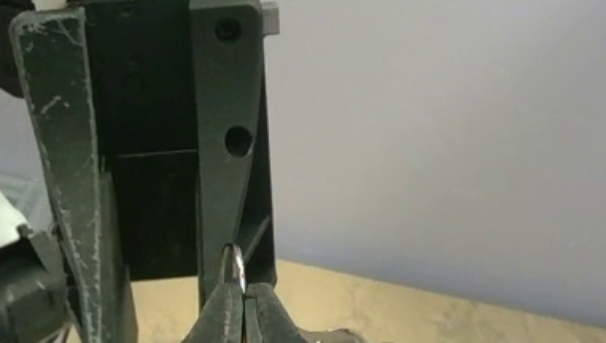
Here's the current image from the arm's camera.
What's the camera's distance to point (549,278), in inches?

Depth: 34.4 in.

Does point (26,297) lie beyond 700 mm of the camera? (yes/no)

no

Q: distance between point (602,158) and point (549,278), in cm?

Around 17.1 cm.

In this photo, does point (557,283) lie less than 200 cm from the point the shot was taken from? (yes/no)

yes

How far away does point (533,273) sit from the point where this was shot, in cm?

I'd say 86.9 cm.

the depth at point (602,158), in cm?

It's about 79.2 cm away.

